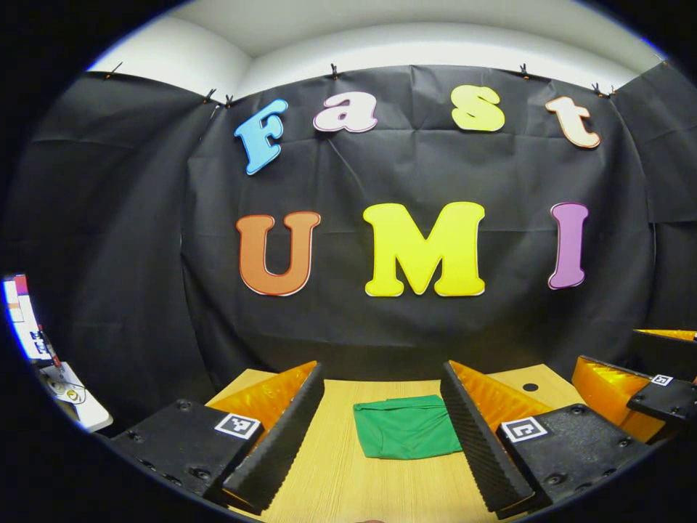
Q: What is the depth value of the green shirt @ (x=405, y=431) in centimetres? Answer in JSON.
A: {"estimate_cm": 38.9}
Q: Could you estimate how far the black cloth wall @ (x=433, y=341) is from the camera in centimetres? Answer in JSON.
A: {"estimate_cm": 58.4}
Q: Judge whether point (x=263, y=209) lies more than 50 cm away from the camera. Answer in JSON.
A: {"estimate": true}
